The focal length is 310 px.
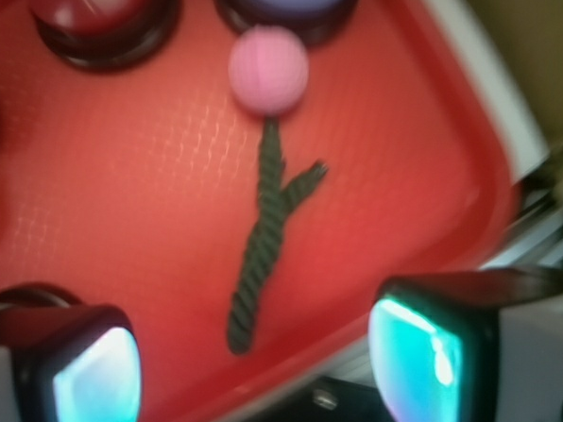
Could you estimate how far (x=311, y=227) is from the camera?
0.183 metres

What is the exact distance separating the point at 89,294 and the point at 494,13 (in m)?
0.306

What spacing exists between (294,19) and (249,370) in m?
0.198

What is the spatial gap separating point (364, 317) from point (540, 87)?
0.186 m

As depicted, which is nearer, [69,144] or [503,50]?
[69,144]

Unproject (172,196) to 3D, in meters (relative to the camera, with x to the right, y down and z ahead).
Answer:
(-0.062, -0.008, 0.174)

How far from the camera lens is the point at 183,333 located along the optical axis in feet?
0.572

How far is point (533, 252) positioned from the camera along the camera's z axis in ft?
0.652

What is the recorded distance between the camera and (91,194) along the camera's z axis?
0.554 ft

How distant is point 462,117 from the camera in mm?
190

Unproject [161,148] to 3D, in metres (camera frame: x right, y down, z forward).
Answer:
(-0.069, -0.036, 0.174)

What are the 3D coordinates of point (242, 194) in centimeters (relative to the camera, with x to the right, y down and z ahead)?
(-2.2, -1.0, 17.8)

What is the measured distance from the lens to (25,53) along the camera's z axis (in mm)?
164

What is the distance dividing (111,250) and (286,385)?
127 millimetres

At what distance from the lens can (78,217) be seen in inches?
6.61

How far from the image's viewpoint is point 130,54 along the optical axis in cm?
16.7

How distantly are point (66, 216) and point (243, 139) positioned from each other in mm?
112

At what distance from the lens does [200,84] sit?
177 mm

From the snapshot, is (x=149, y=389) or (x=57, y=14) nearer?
(x=57, y=14)

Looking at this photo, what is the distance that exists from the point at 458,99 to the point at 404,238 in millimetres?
89
